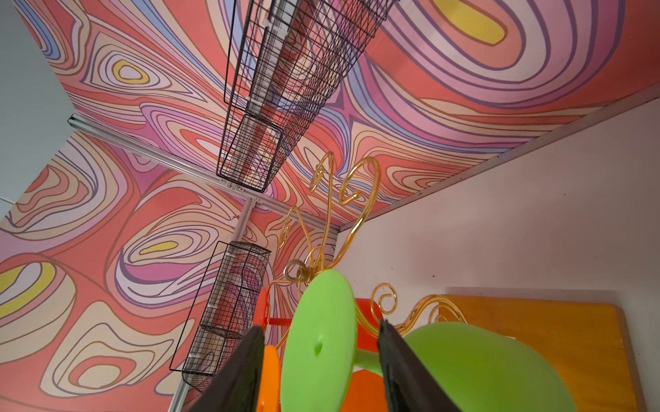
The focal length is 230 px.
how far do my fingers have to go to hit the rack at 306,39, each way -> Left by 23 millimeters / up by 144 millimeters / forward by 365 millimeters
